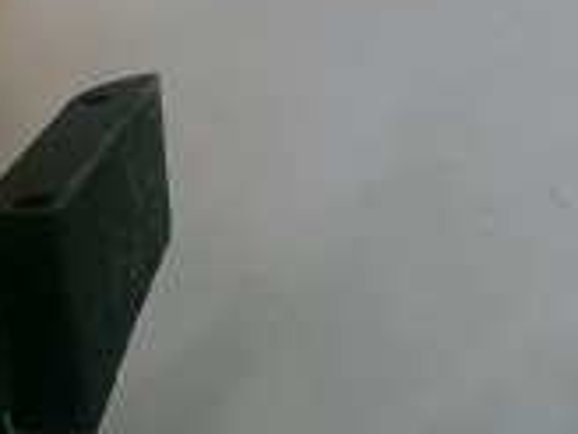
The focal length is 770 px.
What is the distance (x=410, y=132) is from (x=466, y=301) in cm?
3.9

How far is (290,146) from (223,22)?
1.41 inches

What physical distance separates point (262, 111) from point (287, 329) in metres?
0.049

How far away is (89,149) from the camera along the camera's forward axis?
8.8cm

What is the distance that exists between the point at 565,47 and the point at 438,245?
6.3 centimetres

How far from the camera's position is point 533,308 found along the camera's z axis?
0.502 ft

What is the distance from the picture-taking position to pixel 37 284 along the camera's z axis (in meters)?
0.079

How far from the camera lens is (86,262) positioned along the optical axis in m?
0.083

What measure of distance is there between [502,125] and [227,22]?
68 mm

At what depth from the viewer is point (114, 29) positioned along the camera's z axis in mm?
174

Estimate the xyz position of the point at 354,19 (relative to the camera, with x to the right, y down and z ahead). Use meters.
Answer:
(0.016, -0.047, 0.179)

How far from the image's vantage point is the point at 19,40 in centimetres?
17.2

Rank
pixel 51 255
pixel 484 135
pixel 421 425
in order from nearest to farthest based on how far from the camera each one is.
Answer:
pixel 51 255
pixel 421 425
pixel 484 135

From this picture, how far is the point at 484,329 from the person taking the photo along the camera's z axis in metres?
0.151

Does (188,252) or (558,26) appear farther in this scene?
(558,26)

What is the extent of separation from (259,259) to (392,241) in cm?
2.8

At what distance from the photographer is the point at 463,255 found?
0.157 metres

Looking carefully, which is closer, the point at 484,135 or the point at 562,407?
the point at 562,407

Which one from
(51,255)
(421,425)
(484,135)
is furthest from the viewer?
(484,135)

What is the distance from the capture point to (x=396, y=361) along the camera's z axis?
0.148 meters

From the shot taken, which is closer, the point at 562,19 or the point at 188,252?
the point at 188,252

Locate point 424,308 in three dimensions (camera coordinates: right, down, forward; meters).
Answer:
(0.027, 0.018, 0.152)

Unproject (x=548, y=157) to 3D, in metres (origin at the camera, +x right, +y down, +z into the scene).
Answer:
(0.058, -0.013, 0.166)
